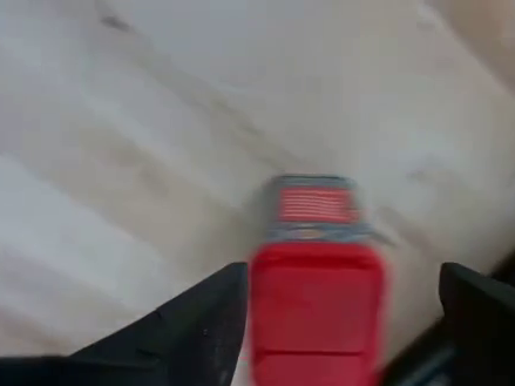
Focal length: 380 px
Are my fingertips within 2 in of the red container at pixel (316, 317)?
Yes.
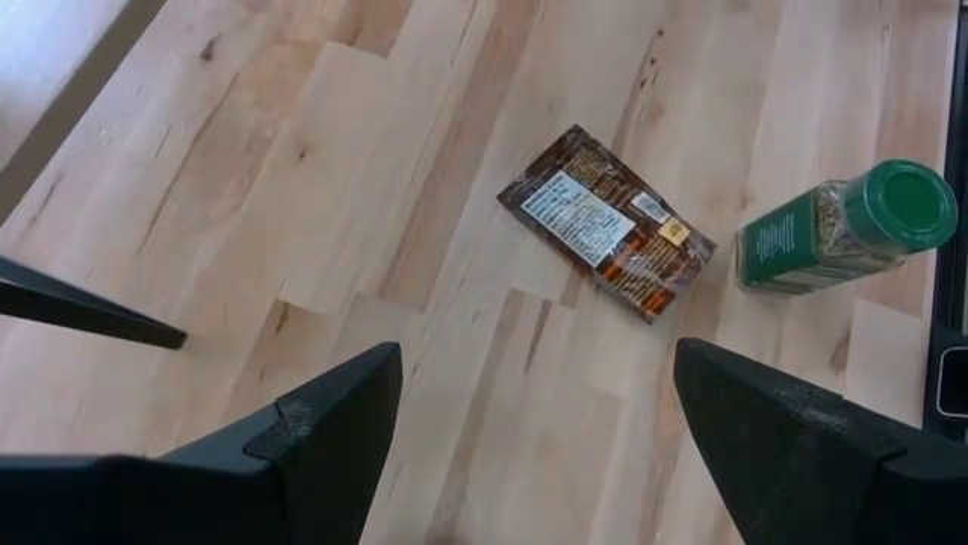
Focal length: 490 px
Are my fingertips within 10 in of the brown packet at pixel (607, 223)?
Yes.
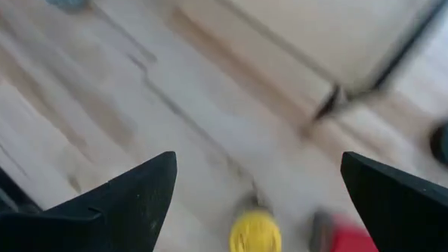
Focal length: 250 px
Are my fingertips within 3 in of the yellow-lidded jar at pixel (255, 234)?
No.
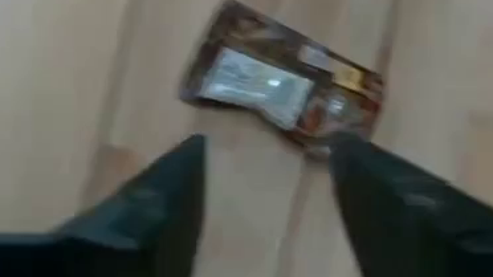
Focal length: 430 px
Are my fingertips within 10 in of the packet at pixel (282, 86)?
Yes.
